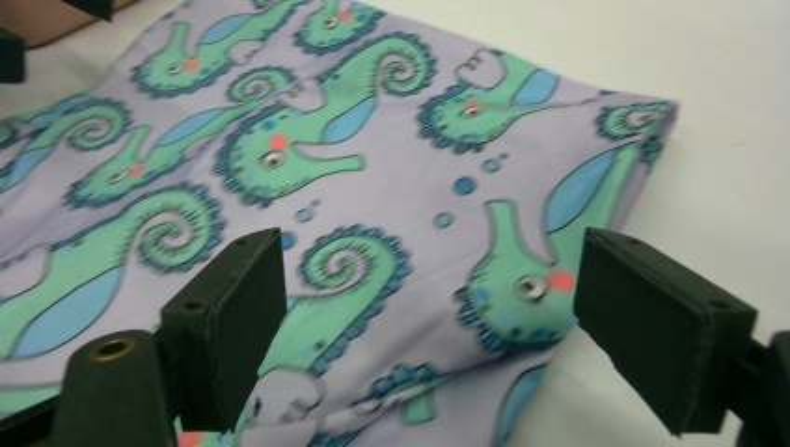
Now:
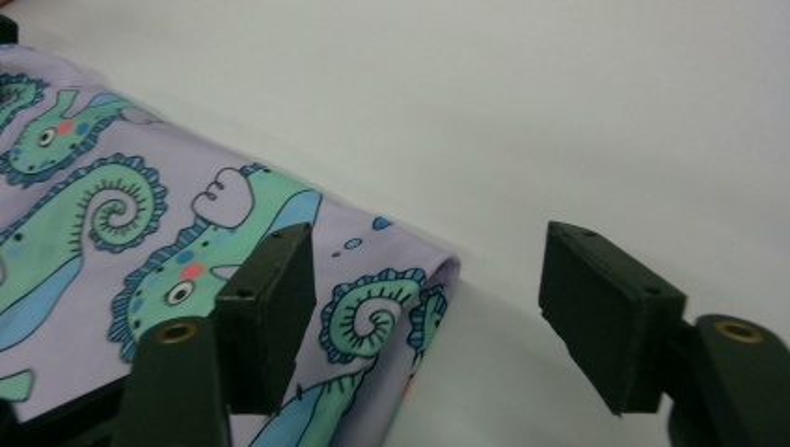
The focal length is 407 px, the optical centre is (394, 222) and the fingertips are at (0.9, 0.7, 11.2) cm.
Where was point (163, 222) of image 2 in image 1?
[434, 80]
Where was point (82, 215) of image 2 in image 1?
[376, 68]
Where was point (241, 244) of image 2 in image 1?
[497, 98]
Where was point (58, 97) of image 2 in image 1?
[324, 2]
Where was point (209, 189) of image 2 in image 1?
[469, 61]
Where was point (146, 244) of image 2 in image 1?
[423, 93]
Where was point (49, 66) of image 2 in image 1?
out of view
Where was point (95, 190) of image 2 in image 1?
[384, 54]
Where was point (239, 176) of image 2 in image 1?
[491, 55]
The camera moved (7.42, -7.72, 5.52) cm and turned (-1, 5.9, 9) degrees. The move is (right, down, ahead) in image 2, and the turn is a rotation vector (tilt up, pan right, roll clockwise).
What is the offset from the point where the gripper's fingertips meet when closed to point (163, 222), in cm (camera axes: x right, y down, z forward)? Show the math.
Match in image 1: (434, 80)
Lens distortion: small
Without the rotation = (434, 80) rotated by (1, -5.9, -9) degrees = (369, 71)
Shift in x = 369 - 163 = 206 px
Pixels from centre = 369 - 394 = -25 px
Depth = (focal length * move right - pixels from centre * move ahead) / shift = (407 * 7.42 - (-25) * 5.52) / 206 = (3019.94 - (-138)) / 206 = 3157.94 / 206 = 15.3 cm
Right of the camera = (x - centre x) * depth / focal length = (163 - 394) * 15.3 / 407 = -8.7 cm
Down from the camera = (y - centre y) * depth / focal length = (222 - 222) * 15.3 / 407 = 0.0 cm
Offset = (right, down, depth) - fingertips = (-8.7, 0.0, 15.3) - (0.9, 0.7, 11.2) = (-9.6, -0.7, 4.1) cm
Between the fingers? no
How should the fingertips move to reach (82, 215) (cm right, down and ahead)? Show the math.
Match in image 1: (376, 68)
Lens distortion: small
Without the rotation = (376, 68) rotated by (1, -5.9, -9) degrees = (309, 66)
Shift in x = 309 - 82 = 227 px
Pixels from centre = 309 - 394 = -85 px
Depth = (focal length * move right - pixels from centre * move ahead) / shift = (407 * 7.42 - (-85) * 5.52) / 227 = (3019.94 - (-469.2)) / 227 = 3489.14 / 227 = 15.4 cm
Right of the camera = (x - centre x) * depth / focal length = (82 - 394) * 15.4 / 407 = -11.8 cm
Down from the camera = (y - centre y) * depth / focal length = (215 - 222) * 15.4 / 407 = -0.3 cm
Offset = (right, down, depth) - fingertips = (-11.8, -0.3, 15.4) - (0.9, 0.7, 11.2) = (-12.7, -1.0, 4.2) cm
Between the fingers? no
